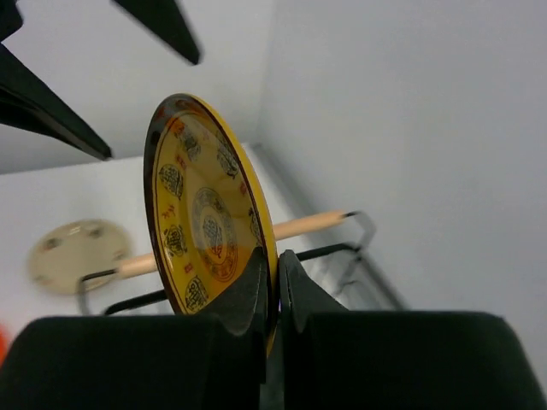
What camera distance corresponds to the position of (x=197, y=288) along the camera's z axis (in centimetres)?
22.1

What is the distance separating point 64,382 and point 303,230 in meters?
0.354

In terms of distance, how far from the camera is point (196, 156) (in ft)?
0.622

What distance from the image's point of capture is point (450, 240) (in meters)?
0.466

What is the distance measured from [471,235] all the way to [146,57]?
71.1 centimetres

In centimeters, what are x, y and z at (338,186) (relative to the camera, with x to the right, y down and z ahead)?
(11.8, -4.5, 67.2)

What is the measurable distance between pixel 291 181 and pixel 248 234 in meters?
0.653

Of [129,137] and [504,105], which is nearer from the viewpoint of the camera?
[504,105]

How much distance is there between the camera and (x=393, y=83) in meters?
0.508

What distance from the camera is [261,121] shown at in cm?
93.6

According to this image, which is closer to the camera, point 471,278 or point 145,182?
point 145,182

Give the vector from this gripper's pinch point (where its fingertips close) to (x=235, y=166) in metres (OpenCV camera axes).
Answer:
(-0.018, -0.042, 0.011)

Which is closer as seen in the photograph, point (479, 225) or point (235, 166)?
point (235, 166)

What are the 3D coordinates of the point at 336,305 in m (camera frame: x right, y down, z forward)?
(0.015, 0.025, 0.088)

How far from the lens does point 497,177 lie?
39.6 centimetres

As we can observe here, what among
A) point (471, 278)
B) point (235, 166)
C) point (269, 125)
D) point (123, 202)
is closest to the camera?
point (235, 166)

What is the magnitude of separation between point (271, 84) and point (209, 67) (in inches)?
6.20

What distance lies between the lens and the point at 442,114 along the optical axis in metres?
0.445

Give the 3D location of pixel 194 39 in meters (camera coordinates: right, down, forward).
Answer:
(-0.050, -0.099, 0.195)

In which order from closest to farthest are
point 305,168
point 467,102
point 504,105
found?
point 504,105
point 467,102
point 305,168

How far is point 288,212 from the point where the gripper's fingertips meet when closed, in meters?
0.576

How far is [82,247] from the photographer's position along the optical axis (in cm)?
57.7

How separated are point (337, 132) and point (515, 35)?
1.084 ft

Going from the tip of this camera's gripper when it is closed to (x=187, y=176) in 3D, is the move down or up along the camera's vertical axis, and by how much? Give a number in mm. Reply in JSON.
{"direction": "up", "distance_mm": 42}

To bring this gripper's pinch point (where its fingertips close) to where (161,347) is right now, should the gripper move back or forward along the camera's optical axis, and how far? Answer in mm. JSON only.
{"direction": "back", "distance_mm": 116}

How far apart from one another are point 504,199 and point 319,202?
0.395 m

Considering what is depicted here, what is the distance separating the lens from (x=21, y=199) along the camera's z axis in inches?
24.87
